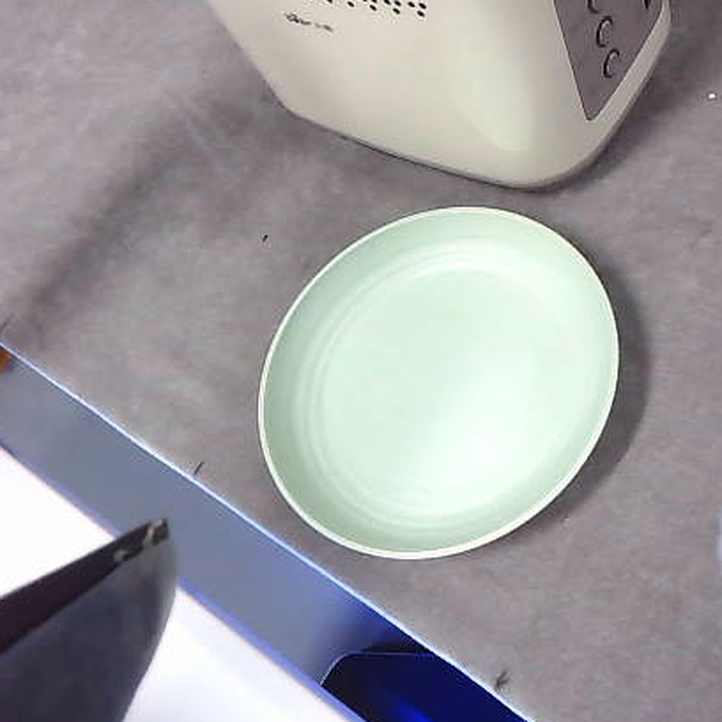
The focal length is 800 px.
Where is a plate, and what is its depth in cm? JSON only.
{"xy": [439, 372], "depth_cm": 43.6}
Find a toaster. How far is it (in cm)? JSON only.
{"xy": [496, 73], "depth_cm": 36.6}
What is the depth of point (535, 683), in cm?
36.0
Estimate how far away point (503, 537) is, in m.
0.39
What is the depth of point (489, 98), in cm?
38.3
